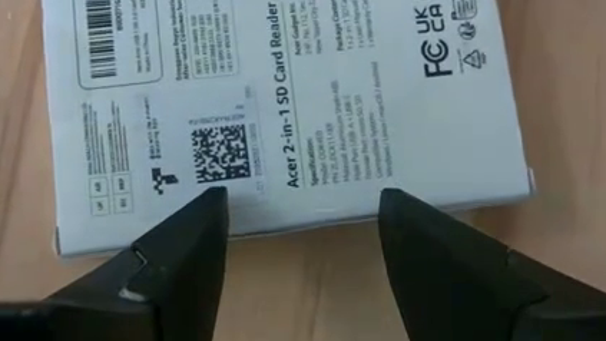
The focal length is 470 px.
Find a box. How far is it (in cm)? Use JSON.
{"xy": [277, 66], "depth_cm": 10.7}
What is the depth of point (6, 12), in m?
0.126
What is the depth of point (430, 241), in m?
0.078
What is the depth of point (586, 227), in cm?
12.5
